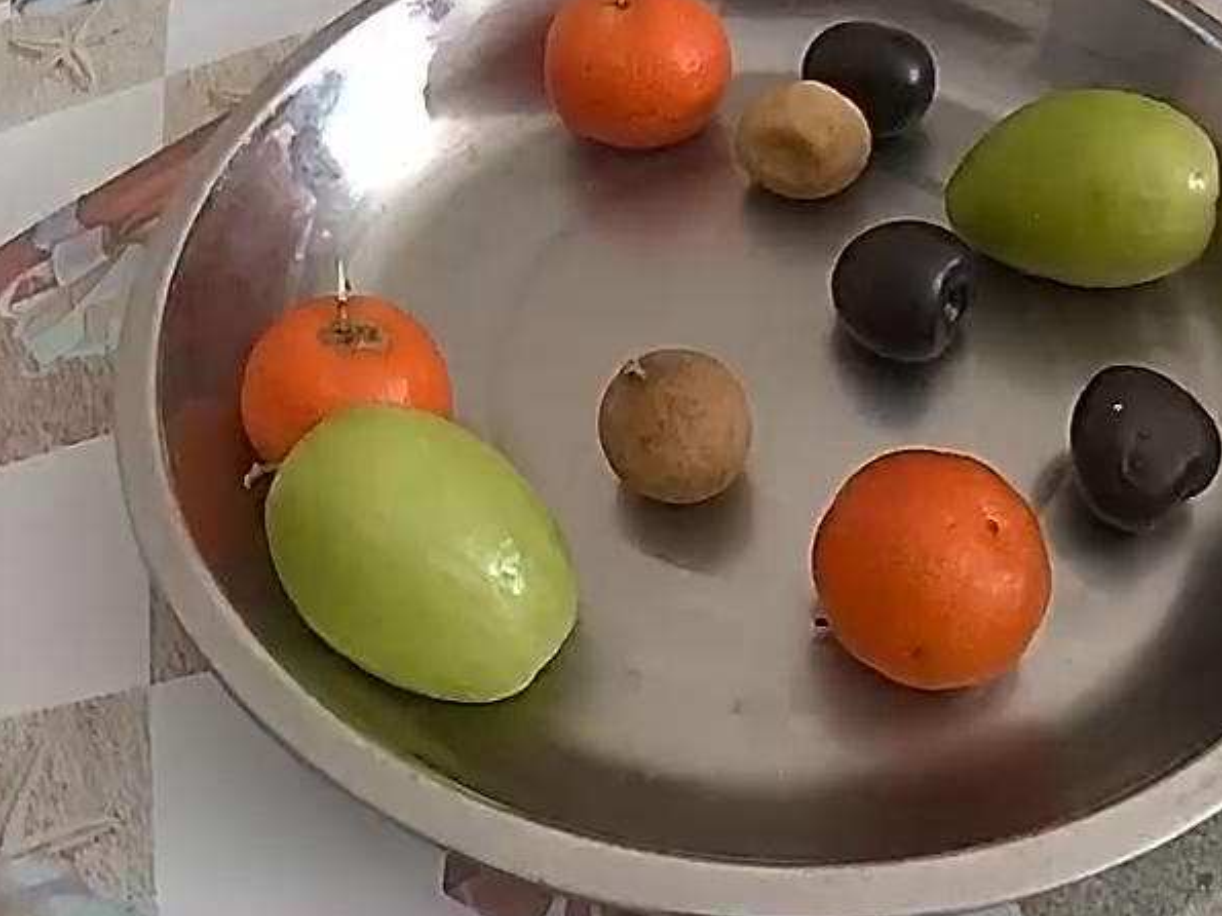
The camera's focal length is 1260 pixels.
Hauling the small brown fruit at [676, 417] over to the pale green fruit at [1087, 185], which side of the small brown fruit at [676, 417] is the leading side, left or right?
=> Right
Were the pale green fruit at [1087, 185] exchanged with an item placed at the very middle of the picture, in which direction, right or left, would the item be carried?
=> Right
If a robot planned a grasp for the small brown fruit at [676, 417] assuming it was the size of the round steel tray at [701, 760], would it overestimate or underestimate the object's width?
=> Overestimate
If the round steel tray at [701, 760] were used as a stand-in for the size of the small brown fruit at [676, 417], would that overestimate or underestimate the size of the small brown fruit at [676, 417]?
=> Overestimate
